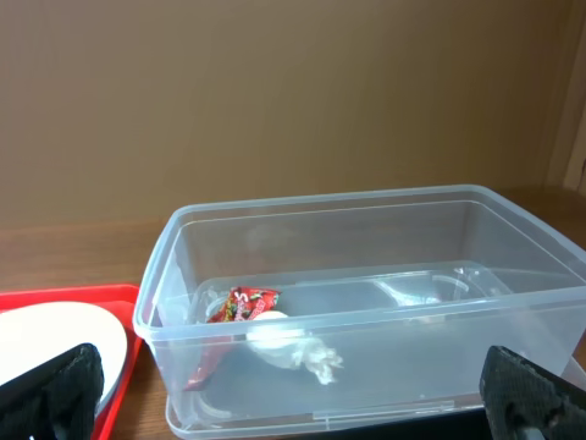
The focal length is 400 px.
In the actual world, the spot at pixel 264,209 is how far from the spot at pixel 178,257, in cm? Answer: Just about 9 cm.
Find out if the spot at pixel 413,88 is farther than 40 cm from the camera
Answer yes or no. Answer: Yes
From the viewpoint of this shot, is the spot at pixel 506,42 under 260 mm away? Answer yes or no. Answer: No
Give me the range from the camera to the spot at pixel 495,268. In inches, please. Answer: About 15 in from the camera.
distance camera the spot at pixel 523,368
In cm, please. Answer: I'd estimate 8 cm.
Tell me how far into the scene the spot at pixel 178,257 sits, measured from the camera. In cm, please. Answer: It's 35 cm away.
